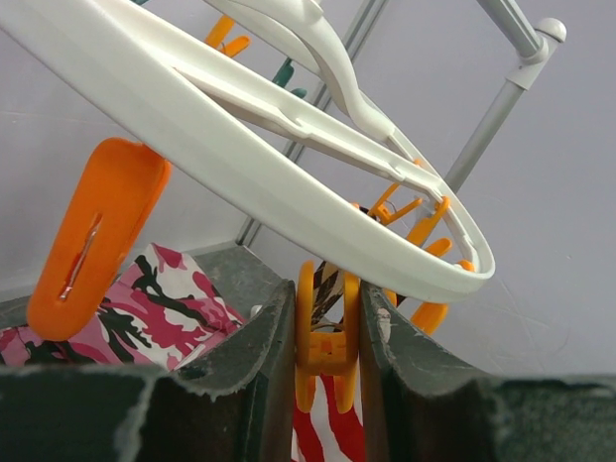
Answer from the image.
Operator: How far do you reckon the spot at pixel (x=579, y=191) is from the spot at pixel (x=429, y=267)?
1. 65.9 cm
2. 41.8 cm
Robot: 1
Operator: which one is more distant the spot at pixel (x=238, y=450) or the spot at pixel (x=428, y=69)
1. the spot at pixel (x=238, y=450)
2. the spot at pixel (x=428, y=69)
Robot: 2
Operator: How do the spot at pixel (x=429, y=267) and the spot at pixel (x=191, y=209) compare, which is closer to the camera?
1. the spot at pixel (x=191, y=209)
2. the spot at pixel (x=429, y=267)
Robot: 2
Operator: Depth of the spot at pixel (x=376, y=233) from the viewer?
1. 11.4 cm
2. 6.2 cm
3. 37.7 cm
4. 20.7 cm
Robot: 1
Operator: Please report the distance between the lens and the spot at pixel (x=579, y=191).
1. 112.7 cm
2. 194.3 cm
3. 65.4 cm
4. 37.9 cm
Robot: 3
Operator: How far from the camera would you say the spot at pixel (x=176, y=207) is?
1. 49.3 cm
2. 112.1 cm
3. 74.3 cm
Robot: 3
